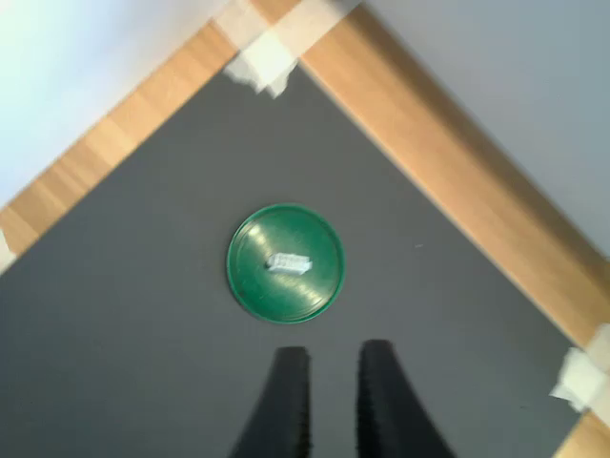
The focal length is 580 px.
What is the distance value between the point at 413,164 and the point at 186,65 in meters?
0.180

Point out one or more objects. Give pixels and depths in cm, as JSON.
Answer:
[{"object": "lid", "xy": [249, 287], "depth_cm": 40.4}]

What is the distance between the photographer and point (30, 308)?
0.378 metres

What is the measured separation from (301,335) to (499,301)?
155 mm

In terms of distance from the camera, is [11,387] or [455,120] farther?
[455,120]

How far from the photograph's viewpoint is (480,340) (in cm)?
43.8

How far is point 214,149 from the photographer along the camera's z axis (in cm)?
41.0

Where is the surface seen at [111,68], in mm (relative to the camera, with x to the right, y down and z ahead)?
(-117, -97, 354)

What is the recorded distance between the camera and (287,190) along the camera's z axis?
418 mm

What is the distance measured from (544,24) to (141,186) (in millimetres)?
271

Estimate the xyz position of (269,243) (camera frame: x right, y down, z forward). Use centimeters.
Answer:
(-2.6, 1.1, 40.9)

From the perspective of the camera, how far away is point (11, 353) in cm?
37.4

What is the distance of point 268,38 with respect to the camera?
0.424 m

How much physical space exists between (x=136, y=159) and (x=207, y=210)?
5.9 centimetres

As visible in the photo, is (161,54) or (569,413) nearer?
(161,54)

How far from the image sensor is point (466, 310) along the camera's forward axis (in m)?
0.438

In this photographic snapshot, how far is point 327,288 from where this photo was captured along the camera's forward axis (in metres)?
0.416

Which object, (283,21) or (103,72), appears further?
(283,21)
